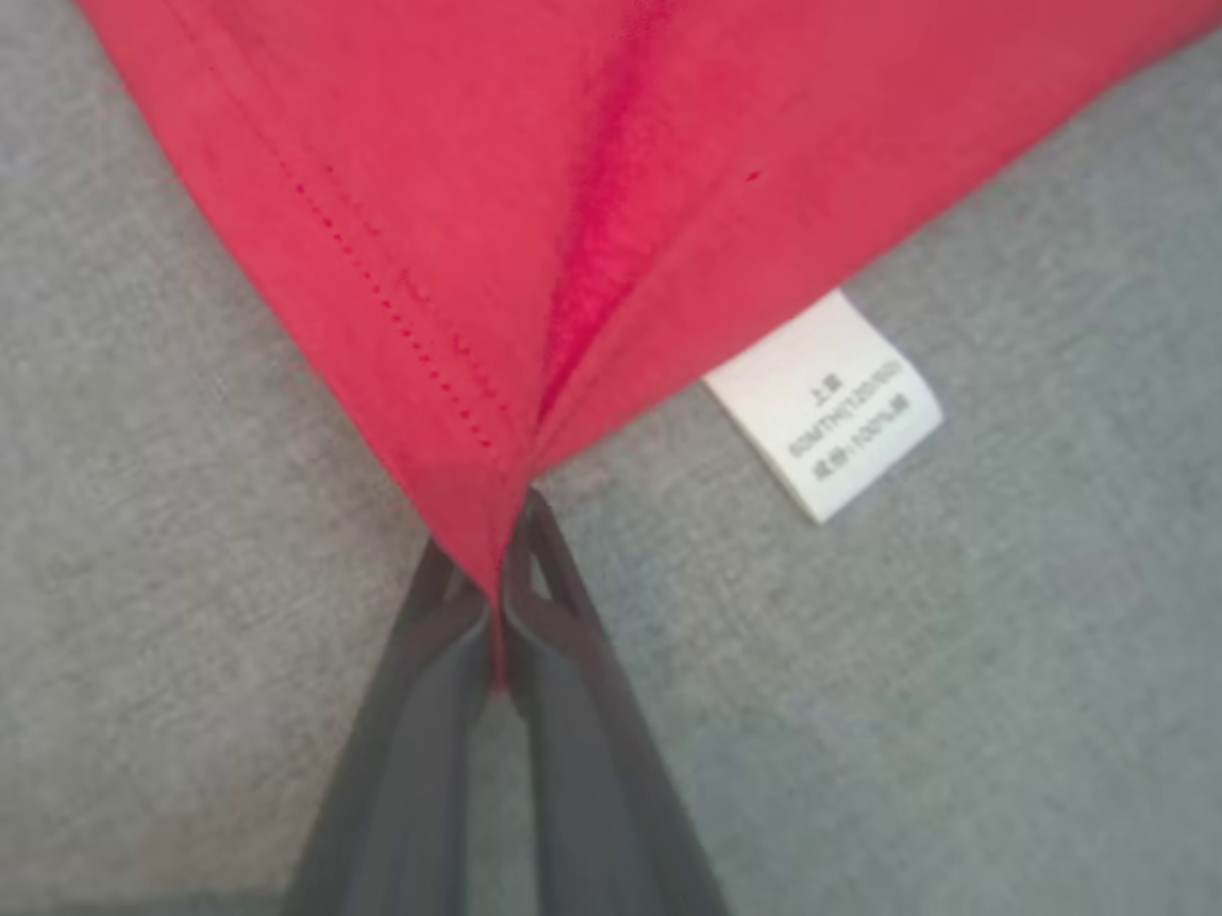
will need to grip the white care label, how wide is it -> Roughly 1.0 inches.
